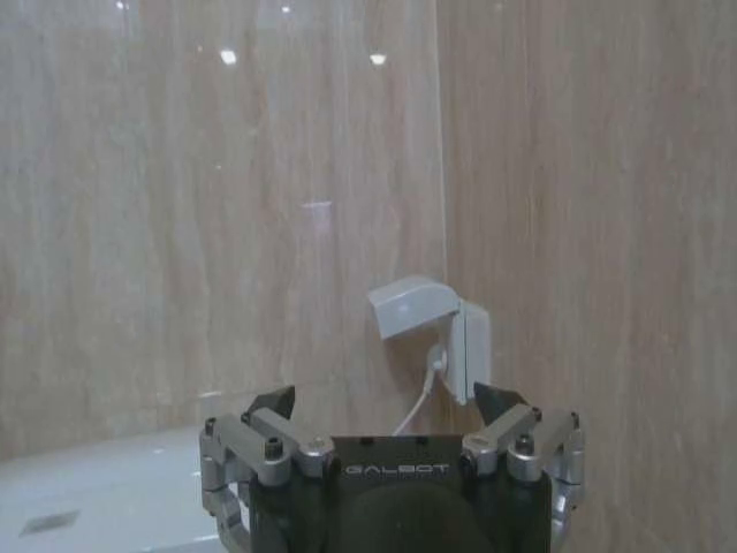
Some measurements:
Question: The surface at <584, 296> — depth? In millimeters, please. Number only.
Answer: 315

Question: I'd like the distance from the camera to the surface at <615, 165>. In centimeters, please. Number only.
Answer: 27.7

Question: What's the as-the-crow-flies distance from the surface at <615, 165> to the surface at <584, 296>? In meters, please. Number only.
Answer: 0.085

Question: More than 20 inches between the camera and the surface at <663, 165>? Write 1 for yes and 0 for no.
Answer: 0

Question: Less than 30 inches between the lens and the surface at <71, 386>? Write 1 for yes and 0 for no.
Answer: 1

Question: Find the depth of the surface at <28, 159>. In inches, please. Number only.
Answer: 21.0

